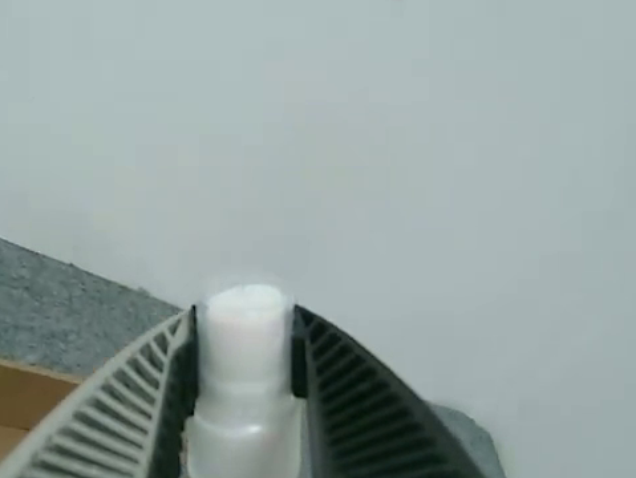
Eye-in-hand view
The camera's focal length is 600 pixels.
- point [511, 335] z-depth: 0.773 m.
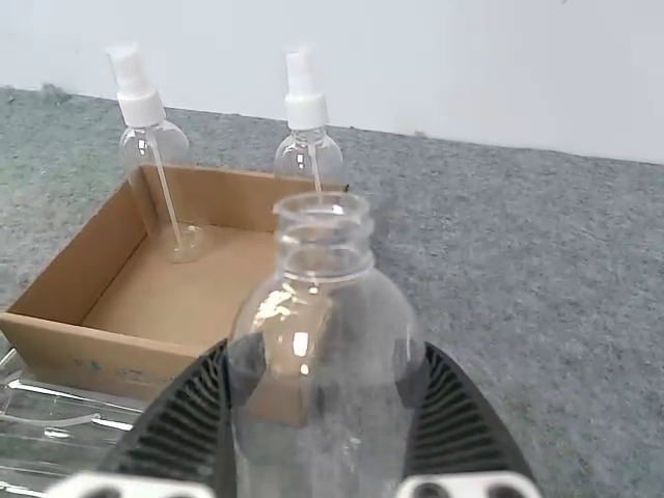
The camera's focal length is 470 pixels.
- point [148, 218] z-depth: 0.326 m.
